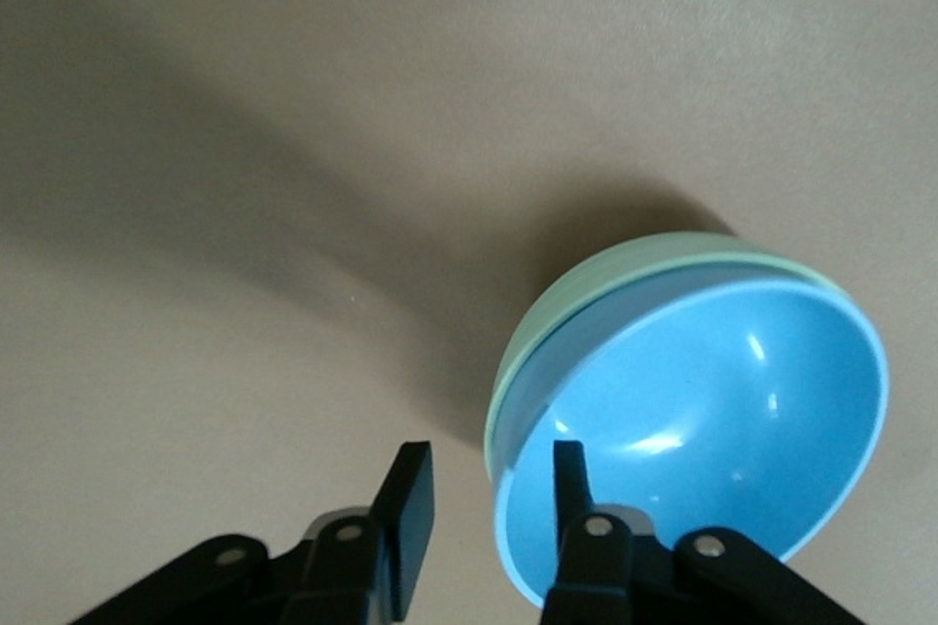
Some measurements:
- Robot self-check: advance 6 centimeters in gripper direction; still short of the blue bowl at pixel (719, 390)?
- yes
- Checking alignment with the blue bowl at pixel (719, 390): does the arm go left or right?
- right
